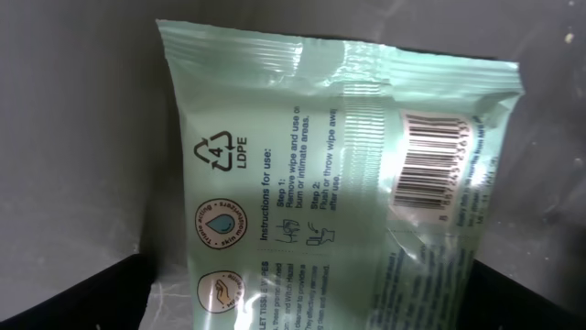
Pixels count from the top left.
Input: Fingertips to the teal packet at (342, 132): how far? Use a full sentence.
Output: The straight-line distance between the gripper tips and the teal packet at (342, 132) is 2.0in.
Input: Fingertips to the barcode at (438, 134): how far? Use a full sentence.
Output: The straight-line distance between the gripper tips and the barcode at (438, 134) is 2.3in.
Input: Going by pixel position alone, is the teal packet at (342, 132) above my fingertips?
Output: Yes.
